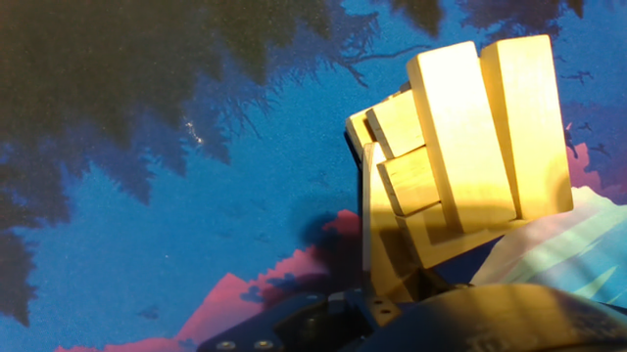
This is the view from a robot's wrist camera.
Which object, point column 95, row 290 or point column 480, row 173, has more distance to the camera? Point column 95, row 290
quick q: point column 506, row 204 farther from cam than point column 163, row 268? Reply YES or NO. NO
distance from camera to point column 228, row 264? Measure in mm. 253 mm
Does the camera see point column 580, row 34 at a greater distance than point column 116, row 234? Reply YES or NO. YES
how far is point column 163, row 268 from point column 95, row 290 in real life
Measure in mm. 37 mm
